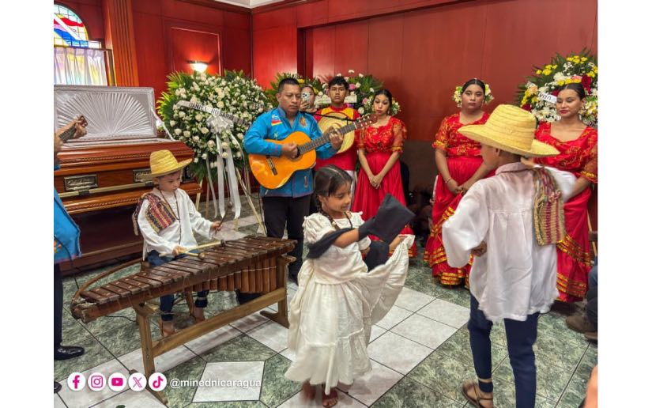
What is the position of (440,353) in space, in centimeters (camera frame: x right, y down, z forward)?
(74, 96, 253)

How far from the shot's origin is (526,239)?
165cm

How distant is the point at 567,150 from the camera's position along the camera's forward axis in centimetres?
296

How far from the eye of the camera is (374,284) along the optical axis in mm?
1915

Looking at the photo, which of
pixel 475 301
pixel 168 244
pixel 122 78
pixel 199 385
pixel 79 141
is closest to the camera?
pixel 475 301

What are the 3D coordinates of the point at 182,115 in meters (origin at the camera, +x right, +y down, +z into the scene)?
(-1.45, -0.89, 3.98)

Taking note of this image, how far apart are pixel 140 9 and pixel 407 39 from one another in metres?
4.20

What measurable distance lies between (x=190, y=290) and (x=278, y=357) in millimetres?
695

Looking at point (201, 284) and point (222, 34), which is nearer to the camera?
point (201, 284)

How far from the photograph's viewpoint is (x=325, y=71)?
638 centimetres

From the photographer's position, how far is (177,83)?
414 centimetres

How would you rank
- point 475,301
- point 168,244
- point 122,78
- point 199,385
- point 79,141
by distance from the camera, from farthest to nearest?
point 122,78
point 79,141
point 168,244
point 199,385
point 475,301

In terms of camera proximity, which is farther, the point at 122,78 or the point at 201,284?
the point at 122,78

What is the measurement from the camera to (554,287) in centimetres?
178

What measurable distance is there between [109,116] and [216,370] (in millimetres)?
2534

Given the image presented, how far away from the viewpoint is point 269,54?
7.15 metres

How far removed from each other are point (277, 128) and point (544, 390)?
256cm

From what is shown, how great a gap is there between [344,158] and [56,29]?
471 cm

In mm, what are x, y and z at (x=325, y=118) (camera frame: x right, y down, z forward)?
(-9, -967, 4426)

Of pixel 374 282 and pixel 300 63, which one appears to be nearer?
pixel 374 282

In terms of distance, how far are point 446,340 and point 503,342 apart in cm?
38

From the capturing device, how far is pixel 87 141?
3.42 metres

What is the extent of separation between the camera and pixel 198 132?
406 cm
